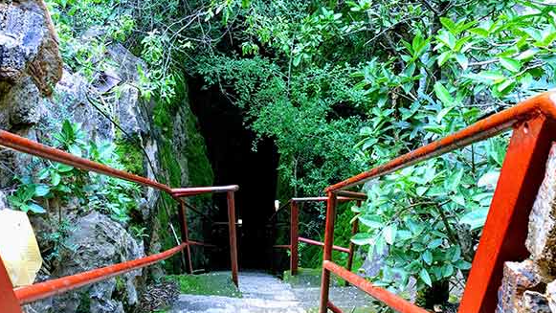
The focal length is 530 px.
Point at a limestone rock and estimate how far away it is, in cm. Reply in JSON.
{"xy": [6, 28], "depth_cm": 203.8}
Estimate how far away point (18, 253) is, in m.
1.56
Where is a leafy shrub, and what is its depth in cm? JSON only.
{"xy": [76, 180], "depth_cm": 259.7}
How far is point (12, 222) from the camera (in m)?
1.56
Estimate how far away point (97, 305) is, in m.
2.33
